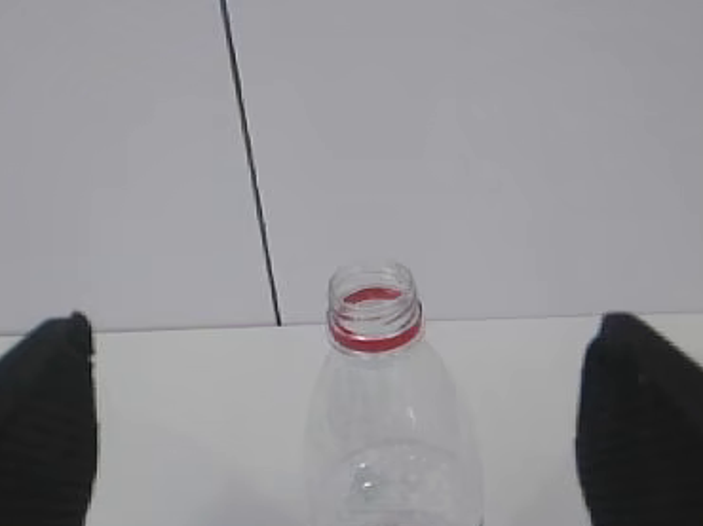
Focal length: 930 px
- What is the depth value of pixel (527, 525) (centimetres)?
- 50.5 cm
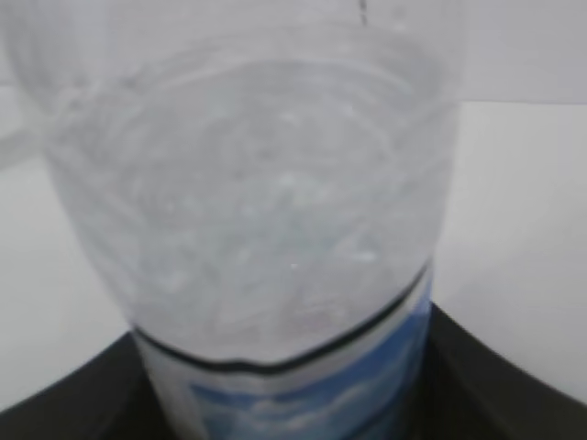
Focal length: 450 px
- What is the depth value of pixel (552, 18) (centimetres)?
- 31.3 cm
